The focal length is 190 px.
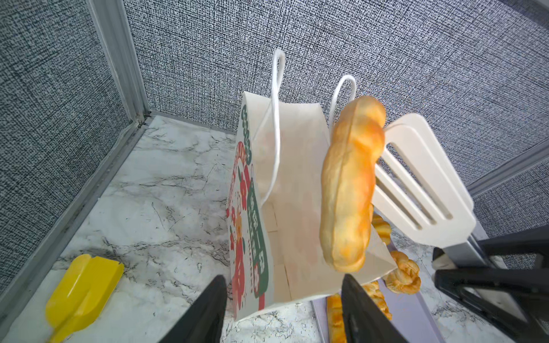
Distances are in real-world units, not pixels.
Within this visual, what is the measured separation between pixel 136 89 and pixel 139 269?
1.316ft

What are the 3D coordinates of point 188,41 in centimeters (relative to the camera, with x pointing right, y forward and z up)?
(-21.0, 42.4, 27.9)

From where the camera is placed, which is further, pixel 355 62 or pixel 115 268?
pixel 355 62

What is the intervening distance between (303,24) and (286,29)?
0.115 feet

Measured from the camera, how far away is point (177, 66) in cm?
46.3

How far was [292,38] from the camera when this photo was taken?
420 millimetres

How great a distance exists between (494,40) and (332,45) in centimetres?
34.4

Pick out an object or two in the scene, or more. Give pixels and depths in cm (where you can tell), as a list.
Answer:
- yellow spatula (83, 288): 27.6 cm
- white paper bag (296, 208)

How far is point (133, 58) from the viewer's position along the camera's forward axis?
1.431 ft

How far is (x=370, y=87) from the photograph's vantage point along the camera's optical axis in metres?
0.497

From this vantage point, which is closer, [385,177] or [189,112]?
[385,177]

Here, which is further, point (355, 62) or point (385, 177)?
point (355, 62)

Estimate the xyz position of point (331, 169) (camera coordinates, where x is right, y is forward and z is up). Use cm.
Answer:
(2.3, 9.1, 0.3)

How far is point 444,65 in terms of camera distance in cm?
45.5

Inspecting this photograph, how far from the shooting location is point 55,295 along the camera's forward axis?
0.861 ft

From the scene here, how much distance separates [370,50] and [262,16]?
0.247 meters

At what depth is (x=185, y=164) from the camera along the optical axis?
45.7cm

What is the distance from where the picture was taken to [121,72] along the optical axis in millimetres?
441
